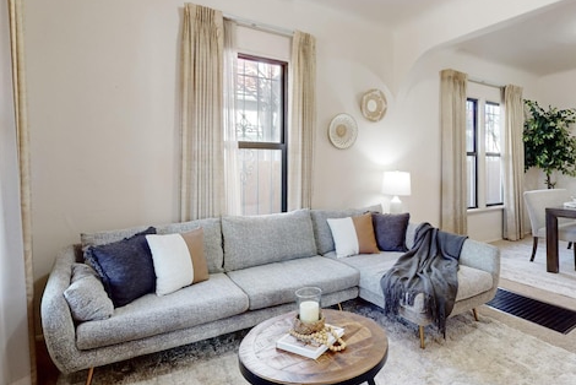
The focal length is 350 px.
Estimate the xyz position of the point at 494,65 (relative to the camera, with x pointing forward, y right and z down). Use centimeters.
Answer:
(526, 332, -204)

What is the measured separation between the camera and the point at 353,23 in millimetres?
3932

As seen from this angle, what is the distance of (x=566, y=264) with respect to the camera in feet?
13.8

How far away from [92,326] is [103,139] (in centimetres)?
145

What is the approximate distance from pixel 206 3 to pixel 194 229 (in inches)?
79.0

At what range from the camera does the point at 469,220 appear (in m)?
5.13

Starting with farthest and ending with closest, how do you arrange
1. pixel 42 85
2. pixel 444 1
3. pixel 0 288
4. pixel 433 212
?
pixel 433 212 → pixel 444 1 → pixel 42 85 → pixel 0 288

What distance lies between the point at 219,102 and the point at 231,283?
154 centimetres

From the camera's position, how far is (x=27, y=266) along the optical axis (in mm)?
2276

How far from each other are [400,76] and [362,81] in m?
0.55

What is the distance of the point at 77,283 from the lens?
2.11m

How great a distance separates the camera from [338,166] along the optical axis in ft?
13.0

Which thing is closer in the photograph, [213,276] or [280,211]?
[213,276]

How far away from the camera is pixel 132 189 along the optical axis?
300cm

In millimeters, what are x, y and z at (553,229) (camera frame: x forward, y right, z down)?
(3894, 3100, 435)

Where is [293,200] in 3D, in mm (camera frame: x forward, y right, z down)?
(3625, 70, 71)

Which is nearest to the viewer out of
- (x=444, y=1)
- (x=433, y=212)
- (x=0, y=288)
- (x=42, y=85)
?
(x=0, y=288)

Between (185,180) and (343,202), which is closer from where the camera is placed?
(185,180)

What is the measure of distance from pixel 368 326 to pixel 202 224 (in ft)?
5.27

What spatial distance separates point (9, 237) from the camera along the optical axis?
2111 millimetres

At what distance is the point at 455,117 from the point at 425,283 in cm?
330

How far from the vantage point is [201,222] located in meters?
3.01

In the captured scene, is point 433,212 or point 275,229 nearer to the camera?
point 275,229
